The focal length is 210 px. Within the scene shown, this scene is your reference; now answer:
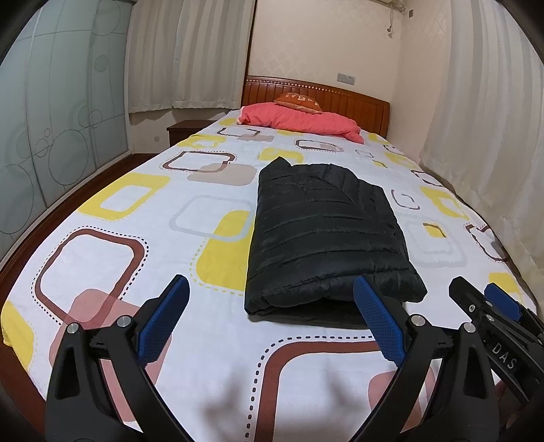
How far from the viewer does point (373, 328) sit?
8.1 centimetres

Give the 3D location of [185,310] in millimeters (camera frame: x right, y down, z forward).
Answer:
(-125, 128, 255)

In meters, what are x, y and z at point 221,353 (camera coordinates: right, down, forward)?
(-0.066, 0.166, 0.214)

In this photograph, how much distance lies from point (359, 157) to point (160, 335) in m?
1.134

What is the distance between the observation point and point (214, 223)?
425 mm

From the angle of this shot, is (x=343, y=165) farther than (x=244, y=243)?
Yes

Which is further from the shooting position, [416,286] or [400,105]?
[400,105]

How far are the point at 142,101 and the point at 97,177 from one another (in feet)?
3.250

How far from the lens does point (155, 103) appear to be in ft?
5.726

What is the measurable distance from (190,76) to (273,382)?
86.91 inches

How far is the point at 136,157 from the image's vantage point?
213.1 cm

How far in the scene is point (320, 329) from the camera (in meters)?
0.258

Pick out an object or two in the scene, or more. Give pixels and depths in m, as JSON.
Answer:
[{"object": "black quilted puffer jacket", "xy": [326, 235], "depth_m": 0.279}]

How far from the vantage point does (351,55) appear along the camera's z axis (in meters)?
1.410

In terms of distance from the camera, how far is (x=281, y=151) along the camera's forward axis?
907 millimetres

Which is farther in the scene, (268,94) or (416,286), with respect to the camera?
(268,94)

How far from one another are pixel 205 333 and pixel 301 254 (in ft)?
0.540

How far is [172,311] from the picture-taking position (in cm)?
8.4
